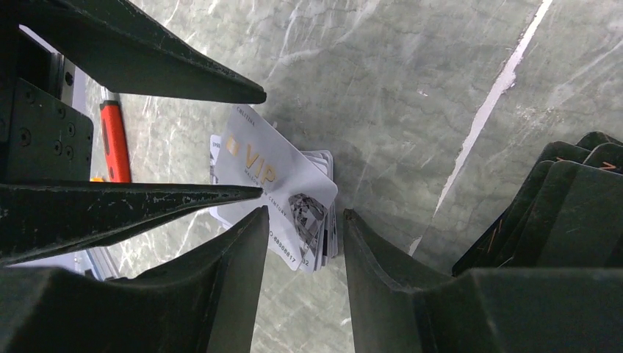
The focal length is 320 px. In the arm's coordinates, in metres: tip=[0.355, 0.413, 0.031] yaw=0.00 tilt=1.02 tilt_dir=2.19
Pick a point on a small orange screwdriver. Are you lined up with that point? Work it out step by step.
Small orange screwdriver: at (113, 132)
Going straight down, the gripper lands at: (305, 215)
Gap right in the image ≈ -0.302 m
Gap up in the image ≈ 0.045 m
Image right, in the arm's axes = (cos(yaw), sin(yaw)) = (cos(0.00), sin(0.00)) = (1.000, 0.000)
Image up, in the arm's axes = (-sin(yaw), cos(yaw)) = (0.000, 1.000)
Move = gap right × image right + gap up × image up = -0.302 × (1.000, 0.000) + 0.045 × (0.000, 1.000) = (-0.302, 0.045) m
Goal = tip + move = (0.355, 0.413) + (-0.302, 0.045) = (0.053, 0.458) m
Length of the move = √((-0.302)² + 0.045²) = 0.305 m
Lined up (within 0.02 m)? 0.305 ≥ 0.02, so no
